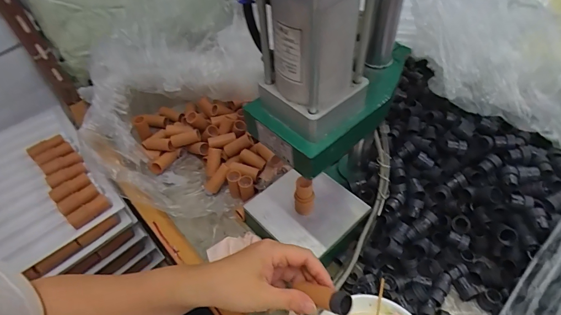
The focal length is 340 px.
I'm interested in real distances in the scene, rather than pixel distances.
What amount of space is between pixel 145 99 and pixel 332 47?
437mm

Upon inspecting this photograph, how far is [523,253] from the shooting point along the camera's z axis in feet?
1.344

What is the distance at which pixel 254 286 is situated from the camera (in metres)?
0.334

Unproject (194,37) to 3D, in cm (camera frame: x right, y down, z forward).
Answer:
(-16.0, -22.2, 63.6)

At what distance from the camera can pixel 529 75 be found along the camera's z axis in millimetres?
442

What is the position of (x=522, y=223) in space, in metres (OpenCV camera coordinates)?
(0.290, 0.079, 0.412)

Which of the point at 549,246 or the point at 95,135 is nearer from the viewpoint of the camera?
the point at 549,246

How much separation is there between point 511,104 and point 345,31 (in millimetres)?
304

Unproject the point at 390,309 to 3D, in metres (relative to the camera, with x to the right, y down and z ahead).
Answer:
(0.126, 0.174, 0.392)

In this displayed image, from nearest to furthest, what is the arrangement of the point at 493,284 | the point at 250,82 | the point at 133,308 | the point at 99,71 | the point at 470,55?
1. the point at 133,308
2. the point at 493,284
3. the point at 470,55
4. the point at 99,71
5. the point at 250,82

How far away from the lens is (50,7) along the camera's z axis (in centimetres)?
58.7

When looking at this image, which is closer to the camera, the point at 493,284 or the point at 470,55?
the point at 493,284

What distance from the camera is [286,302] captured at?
1.107 feet

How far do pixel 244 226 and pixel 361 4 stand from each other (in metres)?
0.350

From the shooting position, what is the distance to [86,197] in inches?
20.18

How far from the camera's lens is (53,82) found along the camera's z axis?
621 millimetres

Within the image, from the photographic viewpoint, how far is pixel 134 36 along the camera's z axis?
1.714 feet

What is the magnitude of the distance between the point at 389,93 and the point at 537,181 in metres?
0.243

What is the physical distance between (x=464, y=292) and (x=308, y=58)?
0.353m

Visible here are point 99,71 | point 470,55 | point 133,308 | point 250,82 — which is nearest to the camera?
point 133,308

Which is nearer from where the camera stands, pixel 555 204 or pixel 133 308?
pixel 133 308

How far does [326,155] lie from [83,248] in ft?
1.359

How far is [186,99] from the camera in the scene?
64.0cm
